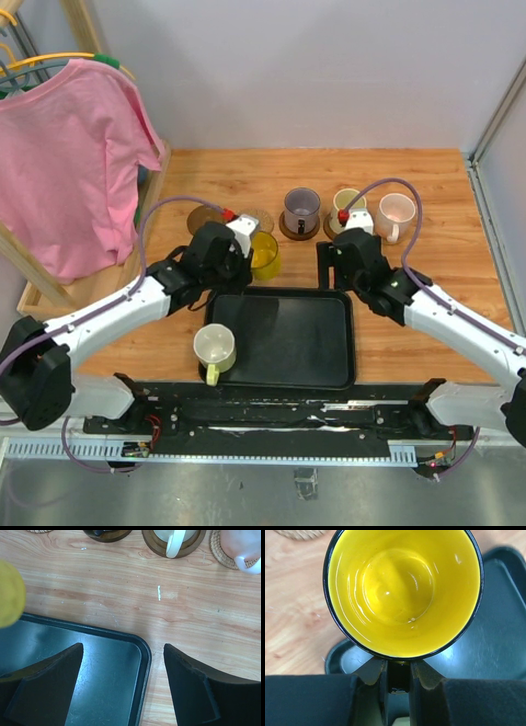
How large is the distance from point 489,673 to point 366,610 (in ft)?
0.846

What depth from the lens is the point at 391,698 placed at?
0.261m

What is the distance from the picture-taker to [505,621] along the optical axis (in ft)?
0.914

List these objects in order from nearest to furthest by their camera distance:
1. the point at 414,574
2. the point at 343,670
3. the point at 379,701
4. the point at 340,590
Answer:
the point at 379,701, the point at 340,590, the point at 414,574, the point at 343,670

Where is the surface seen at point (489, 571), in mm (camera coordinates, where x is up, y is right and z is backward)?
(93, 157, -272)

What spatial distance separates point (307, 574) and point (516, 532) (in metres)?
0.345

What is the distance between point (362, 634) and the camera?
0.099 metres

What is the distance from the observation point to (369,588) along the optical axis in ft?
0.393

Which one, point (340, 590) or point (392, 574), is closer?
point (340, 590)

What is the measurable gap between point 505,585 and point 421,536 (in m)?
0.246

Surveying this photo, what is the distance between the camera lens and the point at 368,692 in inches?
1.99

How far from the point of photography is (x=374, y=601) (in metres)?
0.122

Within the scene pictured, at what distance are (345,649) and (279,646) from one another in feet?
0.302

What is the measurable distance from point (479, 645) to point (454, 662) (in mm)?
52

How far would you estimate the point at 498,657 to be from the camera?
279 mm

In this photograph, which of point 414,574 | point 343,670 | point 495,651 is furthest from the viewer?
point 495,651

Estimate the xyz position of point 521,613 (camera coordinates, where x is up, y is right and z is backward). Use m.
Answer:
(0.024, 0.219, -0.281)

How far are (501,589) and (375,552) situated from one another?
0.254 meters

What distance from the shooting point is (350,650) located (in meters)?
0.251

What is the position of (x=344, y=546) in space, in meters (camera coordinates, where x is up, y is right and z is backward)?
(0.044, -0.027, -0.091)

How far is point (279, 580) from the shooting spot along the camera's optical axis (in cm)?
23.8

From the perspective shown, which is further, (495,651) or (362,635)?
(495,651)

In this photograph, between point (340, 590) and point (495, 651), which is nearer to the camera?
point (340, 590)
